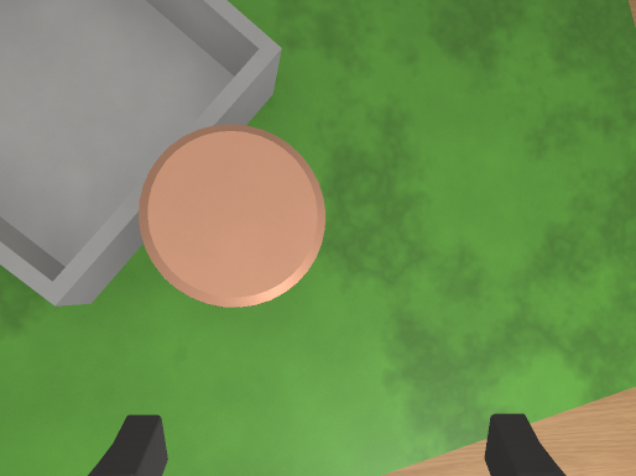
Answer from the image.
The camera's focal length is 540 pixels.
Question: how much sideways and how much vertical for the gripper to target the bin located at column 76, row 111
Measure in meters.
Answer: left by 0.141 m / up by 0.031 m

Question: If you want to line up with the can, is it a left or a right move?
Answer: left

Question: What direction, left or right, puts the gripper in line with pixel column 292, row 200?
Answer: left

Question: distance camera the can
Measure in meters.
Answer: ~0.211 m

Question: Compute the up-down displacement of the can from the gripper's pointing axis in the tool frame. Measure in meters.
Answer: up by 0.005 m

